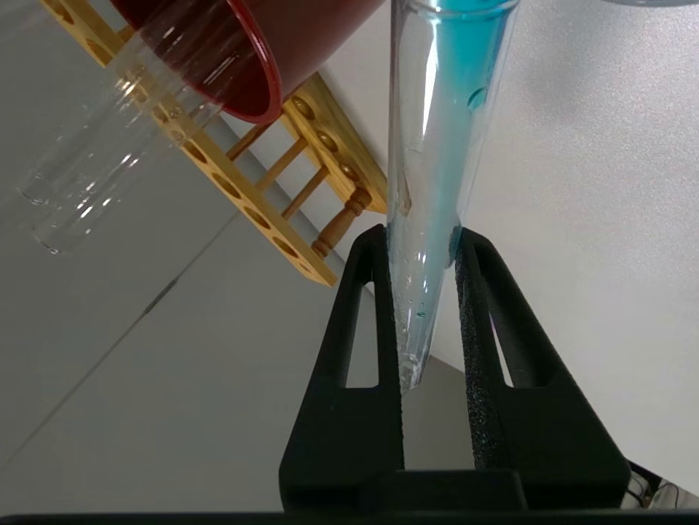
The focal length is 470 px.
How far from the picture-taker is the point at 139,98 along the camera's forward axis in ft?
0.575

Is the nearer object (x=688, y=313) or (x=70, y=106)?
(x=688, y=313)

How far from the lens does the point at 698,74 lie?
0.140 m

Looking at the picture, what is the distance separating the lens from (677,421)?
346 millimetres

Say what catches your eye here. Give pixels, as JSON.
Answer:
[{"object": "blue test tube", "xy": [443, 146]}]

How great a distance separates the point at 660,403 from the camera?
0.340 meters

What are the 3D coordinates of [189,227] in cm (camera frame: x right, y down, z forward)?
(-16.8, -3.8, 51.2)

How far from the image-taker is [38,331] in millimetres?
456

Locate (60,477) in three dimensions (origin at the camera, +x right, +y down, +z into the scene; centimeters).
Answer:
(-28.9, 21.6, 49.3)

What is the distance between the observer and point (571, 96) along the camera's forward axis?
0.590 ft

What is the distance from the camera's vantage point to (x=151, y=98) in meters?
0.175

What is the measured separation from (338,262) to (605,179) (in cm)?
45.3

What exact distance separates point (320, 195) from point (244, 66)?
31.0cm

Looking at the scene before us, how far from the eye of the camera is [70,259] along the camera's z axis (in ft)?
1.498

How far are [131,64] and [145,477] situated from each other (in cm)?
50.8

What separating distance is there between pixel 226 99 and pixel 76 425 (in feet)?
1.477

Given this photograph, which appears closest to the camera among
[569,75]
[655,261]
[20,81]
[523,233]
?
[569,75]

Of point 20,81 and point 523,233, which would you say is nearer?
point 523,233
